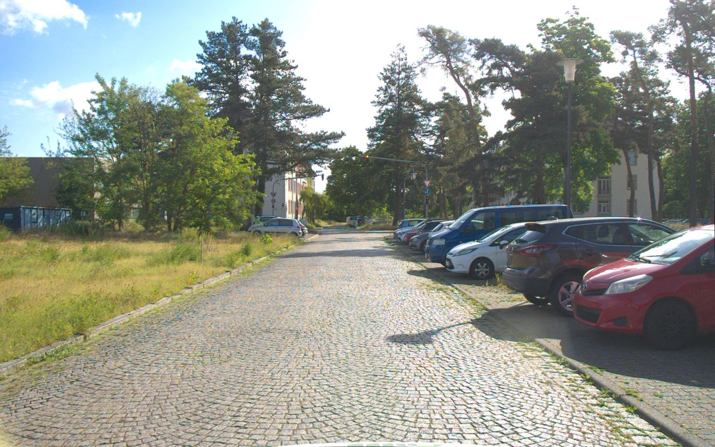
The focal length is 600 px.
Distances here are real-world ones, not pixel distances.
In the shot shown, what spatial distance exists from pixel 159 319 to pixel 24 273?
821 cm

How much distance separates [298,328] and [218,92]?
5329 cm

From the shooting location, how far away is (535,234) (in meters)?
10.3

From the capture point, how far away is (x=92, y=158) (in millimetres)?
37997

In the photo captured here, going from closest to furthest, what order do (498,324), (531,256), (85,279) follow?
(498,324), (531,256), (85,279)

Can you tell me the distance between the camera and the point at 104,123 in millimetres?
39473

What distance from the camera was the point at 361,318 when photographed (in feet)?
29.9

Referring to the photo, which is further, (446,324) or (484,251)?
(484,251)

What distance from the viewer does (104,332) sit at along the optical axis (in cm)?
850

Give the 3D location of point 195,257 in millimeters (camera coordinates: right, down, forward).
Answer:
(-5221, 1122, 18740)

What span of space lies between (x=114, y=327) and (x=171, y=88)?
33.5 m

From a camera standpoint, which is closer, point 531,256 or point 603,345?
point 603,345

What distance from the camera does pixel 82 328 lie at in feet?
26.9

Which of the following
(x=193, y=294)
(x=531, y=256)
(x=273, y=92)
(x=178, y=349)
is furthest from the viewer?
(x=273, y=92)

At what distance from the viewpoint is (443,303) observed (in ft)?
37.0

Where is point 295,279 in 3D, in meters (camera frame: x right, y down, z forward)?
(-1.72, 1.45, 15.33)

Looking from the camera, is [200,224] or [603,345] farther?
[200,224]

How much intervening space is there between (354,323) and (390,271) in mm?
9213

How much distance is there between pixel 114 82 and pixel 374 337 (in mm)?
37745

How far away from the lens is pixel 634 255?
8694mm

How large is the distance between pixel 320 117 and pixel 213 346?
57.1 metres

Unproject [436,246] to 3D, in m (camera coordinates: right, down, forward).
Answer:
(2.32, 0.79, 19.04)

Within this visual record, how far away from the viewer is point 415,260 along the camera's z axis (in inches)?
923
